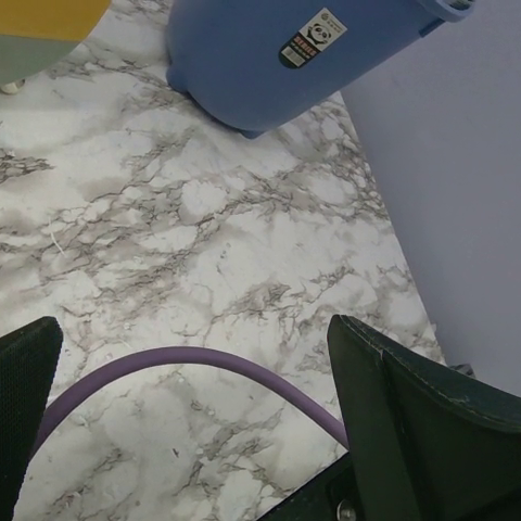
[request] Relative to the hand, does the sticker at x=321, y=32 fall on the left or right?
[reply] Right, judging by the image.
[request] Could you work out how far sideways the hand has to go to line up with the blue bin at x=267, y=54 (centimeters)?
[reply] Around 6.2 centimeters right.
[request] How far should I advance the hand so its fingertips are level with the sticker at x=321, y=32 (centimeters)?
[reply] Roughly 35.9 centimeters.
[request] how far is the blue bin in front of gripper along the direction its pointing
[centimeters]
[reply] About 38.1 centimeters.
